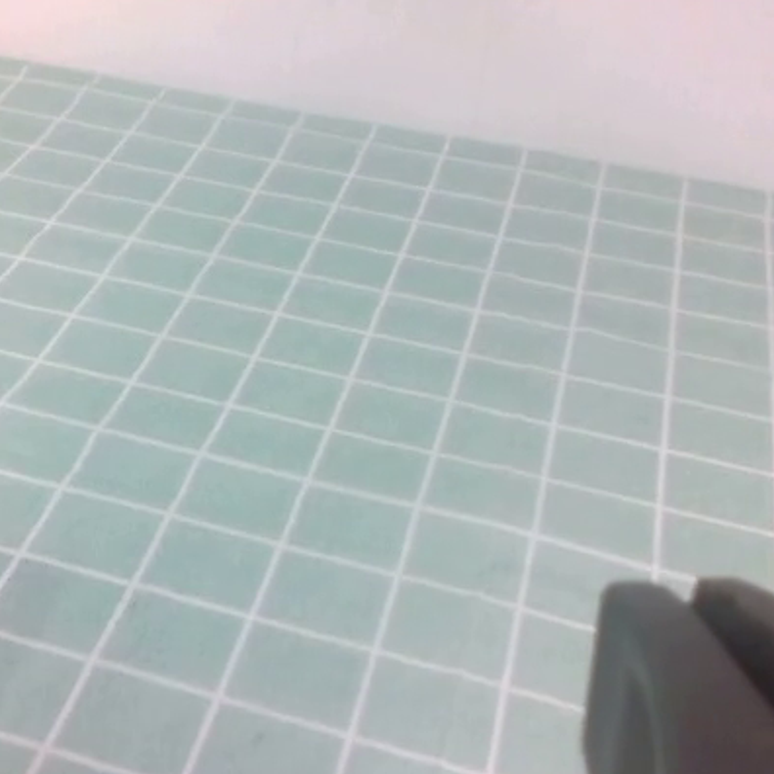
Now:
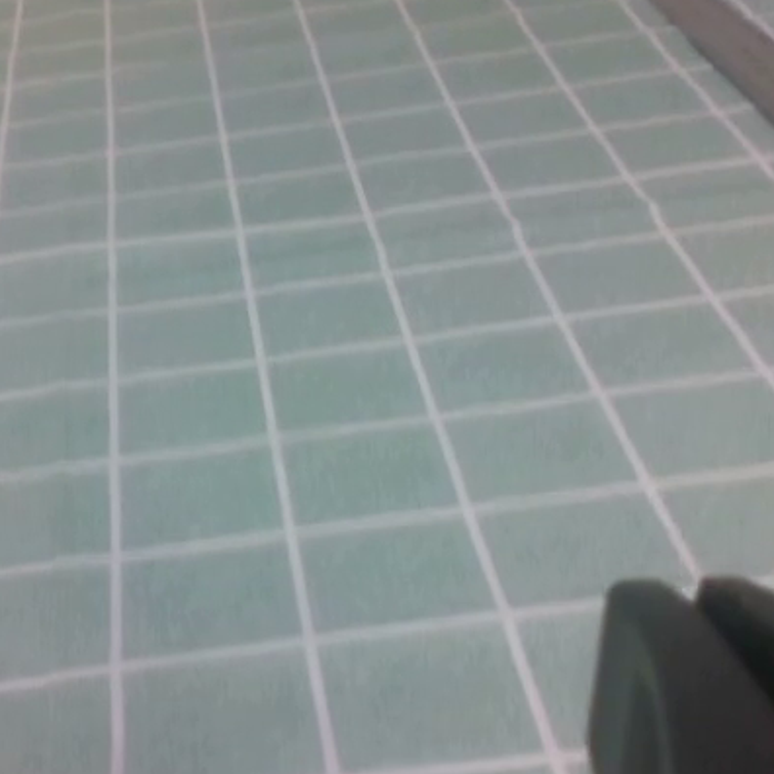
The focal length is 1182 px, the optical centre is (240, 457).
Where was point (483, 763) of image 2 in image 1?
out of view
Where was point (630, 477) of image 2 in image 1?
out of view
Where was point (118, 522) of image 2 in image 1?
out of view
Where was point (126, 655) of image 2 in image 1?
out of view
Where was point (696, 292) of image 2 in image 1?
out of view
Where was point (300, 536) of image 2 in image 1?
out of view
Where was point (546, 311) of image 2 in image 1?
out of view
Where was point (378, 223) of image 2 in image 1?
out of view
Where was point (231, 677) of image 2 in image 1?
out of view
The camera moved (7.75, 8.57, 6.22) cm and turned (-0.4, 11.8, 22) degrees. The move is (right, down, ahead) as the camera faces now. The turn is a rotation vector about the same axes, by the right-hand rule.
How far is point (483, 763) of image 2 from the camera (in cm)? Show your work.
Match in image 1: out of view, so can't triangulate
Depth ≈ 27.7 cm
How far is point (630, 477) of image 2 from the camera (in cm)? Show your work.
Match in image 1: out of view, so can't triangulate
Depth ≈ 34.2 cm
